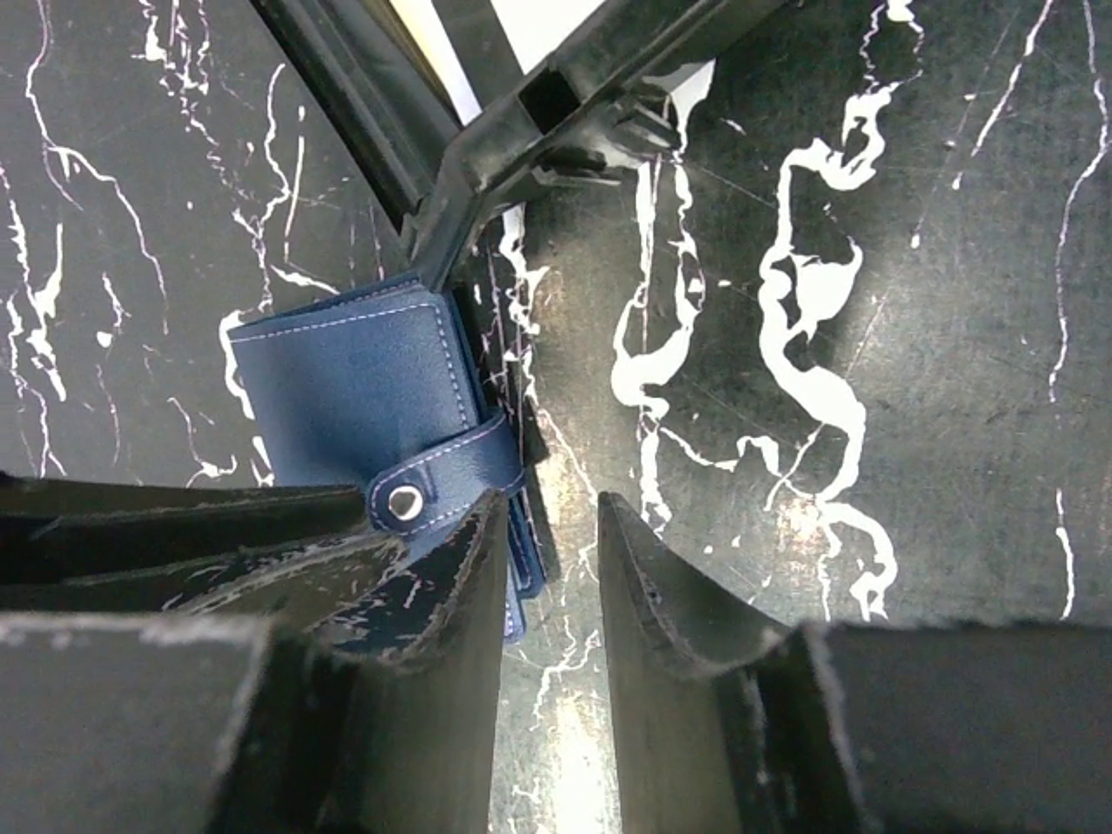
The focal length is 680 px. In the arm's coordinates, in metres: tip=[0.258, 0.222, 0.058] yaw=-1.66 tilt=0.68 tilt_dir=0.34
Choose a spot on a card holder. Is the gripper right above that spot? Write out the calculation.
Card holder: at (360, 381)
Going straight down, the gripper lands at: (610, 450)
Gap right in the image ≈ -0.064 m
Gap up in the image ≈ 0.020 m
Image right, in the arm's axes = (cos(yaw), sin(yaw)) = (cos(-1.66), sin(-1.66)) = (-0.089, -0.996)
Image up, in the arm's axes = (-sin(yaw), cos(yaw)) = (0.996, -0.089)
Move = gap right × image right + gap up × image up = -0.064 × (-0.089, -0.996) + 0.020 × (0.996, -0.089) = (0.026, 0.062) m
Target = tip + move = (0.258, 0.222) + (0.026, 0.062) = (0.284, 0.284) m
Distance to move = √(0.026² + 0.062²) = 0.067 m
Lined up (within 0.02 m)? 0.067 ≥ 0.02, so no
